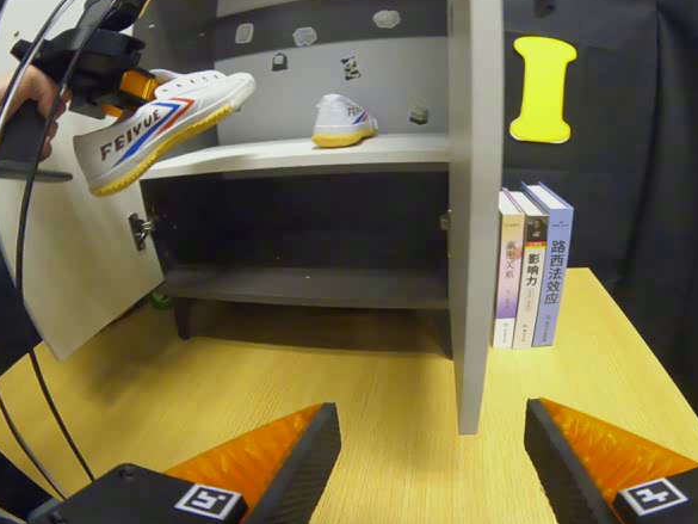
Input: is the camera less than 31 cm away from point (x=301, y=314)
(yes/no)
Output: no
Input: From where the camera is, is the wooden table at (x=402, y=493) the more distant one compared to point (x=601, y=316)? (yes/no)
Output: no
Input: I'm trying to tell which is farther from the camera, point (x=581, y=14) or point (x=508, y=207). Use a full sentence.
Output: From the camera's viewpoint, the farther of point (x=581, y=14) and point (x=508, y=207) is point (x=581, y=14).
